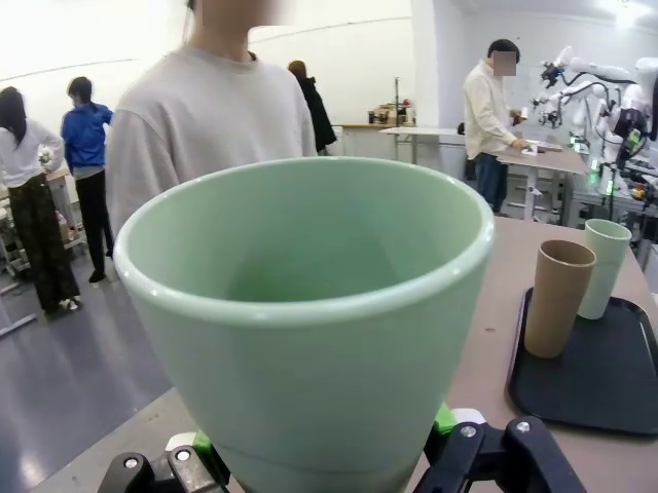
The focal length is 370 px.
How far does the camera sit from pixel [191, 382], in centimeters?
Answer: Close to 6.1 cm.
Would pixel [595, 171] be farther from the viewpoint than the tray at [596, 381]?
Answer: Yep
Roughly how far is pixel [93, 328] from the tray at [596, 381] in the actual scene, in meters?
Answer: Close to 2.638 m.
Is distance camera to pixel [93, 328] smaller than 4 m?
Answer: Yep
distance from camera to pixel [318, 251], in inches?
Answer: 4.6 in from the camera.
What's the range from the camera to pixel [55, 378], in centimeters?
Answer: Somewhere near 166.9 cm.
